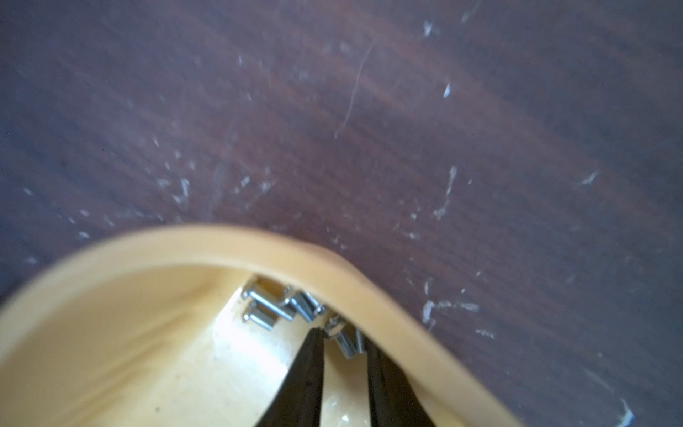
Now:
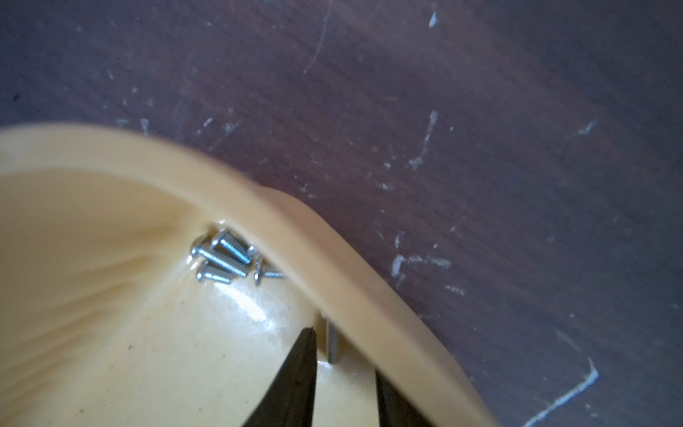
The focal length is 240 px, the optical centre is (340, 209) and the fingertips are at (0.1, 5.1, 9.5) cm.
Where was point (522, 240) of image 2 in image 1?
[544, 282]
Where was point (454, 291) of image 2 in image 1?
[484, 335]
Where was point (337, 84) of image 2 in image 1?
[365, 145]
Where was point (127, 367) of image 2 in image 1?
out of view
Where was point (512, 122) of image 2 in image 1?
[523, 175]
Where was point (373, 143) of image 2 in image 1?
[399, 197]
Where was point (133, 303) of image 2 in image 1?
[166, 361]
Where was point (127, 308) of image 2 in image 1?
[160, 367]
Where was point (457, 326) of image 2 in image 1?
[490, 370]
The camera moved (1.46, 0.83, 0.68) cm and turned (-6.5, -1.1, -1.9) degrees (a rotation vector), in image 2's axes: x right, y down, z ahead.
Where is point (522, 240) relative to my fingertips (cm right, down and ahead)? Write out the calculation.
Same point in image 1: (544, 282)
Lens distortion: small
Without the rotation = (544, 282) rotated by (6.5, 1.1, 1.9) degrees = (544, 261)
Parallax in x = 544 - 522 = 22 px
Pixels from centre = 544 - 340 = 204 px
Depth = (focal length · move right - pixels from centre · move ahead) / parallax = (240 · 1.46 - 204 · 0.68) / 22 = (350.4 - 138.72) / 22 = 211.68 / 22 = 9.6 cm
Right of the camera = (x - centre x) · depth / focal length = (522 - 340) · 9.6 / 240 = 7.3 cm
Down from the camera = (y - centre y) · depth / focal length = (240 - 209) · 9.6 / 240 = 1.2 cm
From the fingertips = (right, down, depth) - fingertips = (7.3, 1.2, 9.6) - (0.1, 5.1, 9.5) = (7.2, -3.9, 0.1) cm
Between the fingers? no
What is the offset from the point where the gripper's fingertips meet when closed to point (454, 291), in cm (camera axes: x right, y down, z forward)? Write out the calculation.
Same point in image 1: (484, 335)
Lens distortion: small
Without the rotation = (484, 335) rotated by (6.5, 1.1, 1.9) degrees = (479, 308)
Parallax in x = 479 - 454 = 25 px
Pixels from centre = 479 - 340 = 139 px
Depth = (focal length · move right - pixels from centre · move ahead) / parallax = (240 · 1.46 - 139 · 0.68) / 25 = (350.4 - 94.52) / 25 = 255.88 / 25 = 10.2 cm
Right of the camera ≈ 4.8 cm
Down from the camera ≈ 3.2 cm
From the fingertips = (right, down, depth) - fingertips = (4.8, 3.2, 10.2) - (0.1, 5.1, 9.5) = (4.7, -1.9, 0.7) cm
Between the fingers? maybe
